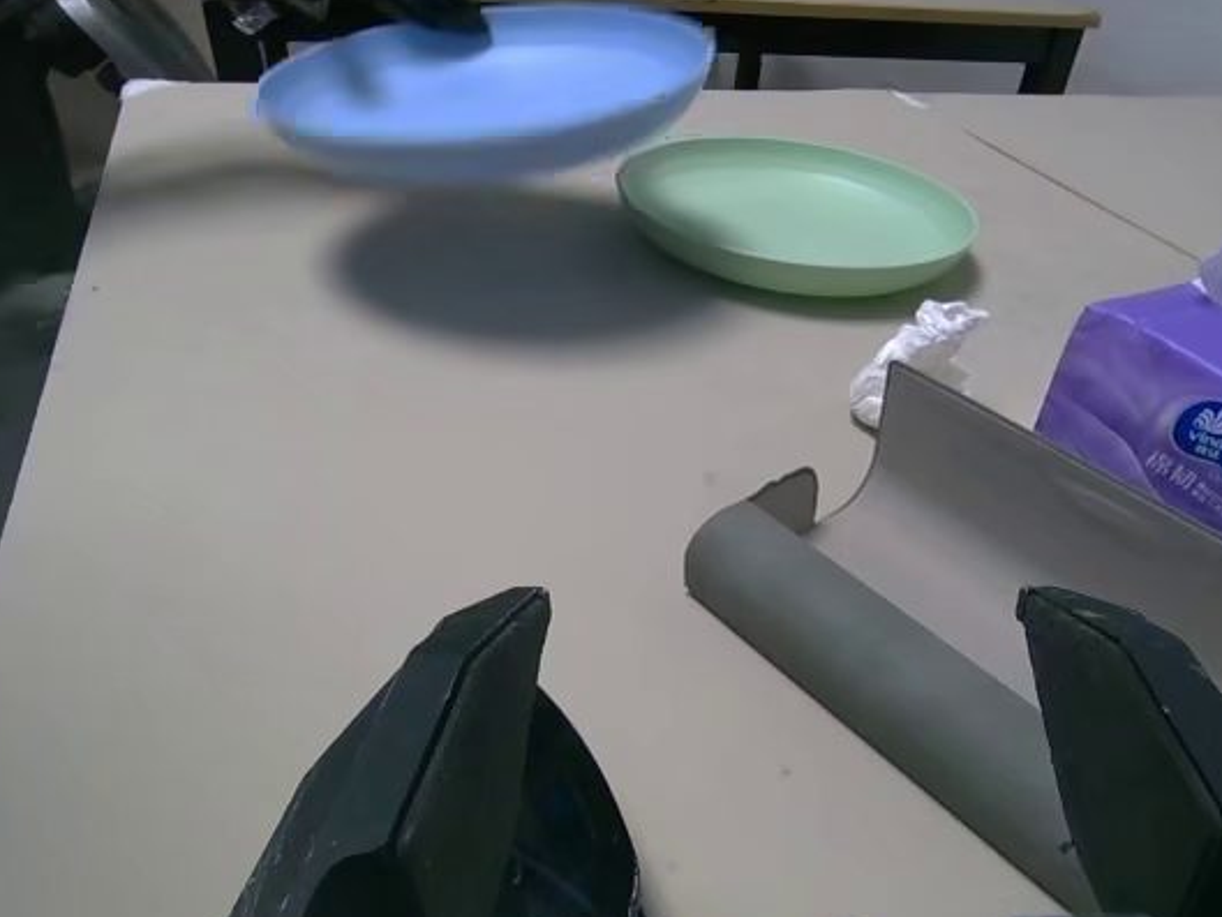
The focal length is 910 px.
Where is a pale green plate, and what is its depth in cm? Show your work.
Position in the image: (765, 213)
Edge pixels: (620, 188), (969, 247)
Size in pixels = √((969 - 620)² + (247 - 188)²) = 354 px
Actual size ≈ 18.6 cm
Distance from the camera = focal length × actual size / size in pixels = 910 × 18.6 / 354 = 47.8 cm
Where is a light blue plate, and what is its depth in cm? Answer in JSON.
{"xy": [576, 81], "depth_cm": 42.3}
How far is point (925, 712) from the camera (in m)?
0.210
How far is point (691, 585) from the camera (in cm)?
26.2
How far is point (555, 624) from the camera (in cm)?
25.0
